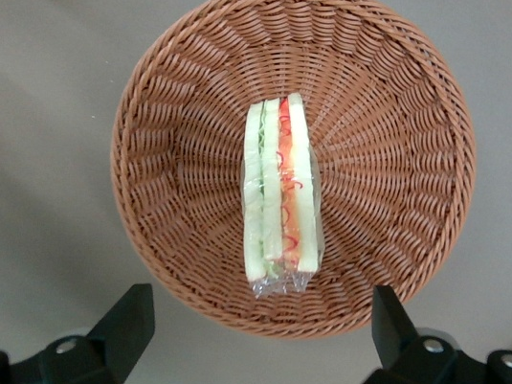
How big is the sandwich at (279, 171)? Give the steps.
Real size ~ 15.0 cm
Edges: (276, 99), (286, 292)
Size in the image = sqrt((286 - 276)**2 + (292 - 99)**2) = 193 px
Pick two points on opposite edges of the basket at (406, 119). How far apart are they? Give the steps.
Real size ~ 29.0 cm
Edges: (111, 159), (475, 159)
Size in the image = 475 - 111 = 364 px
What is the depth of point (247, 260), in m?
0.239
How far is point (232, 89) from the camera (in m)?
0.327
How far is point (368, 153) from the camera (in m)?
0.331
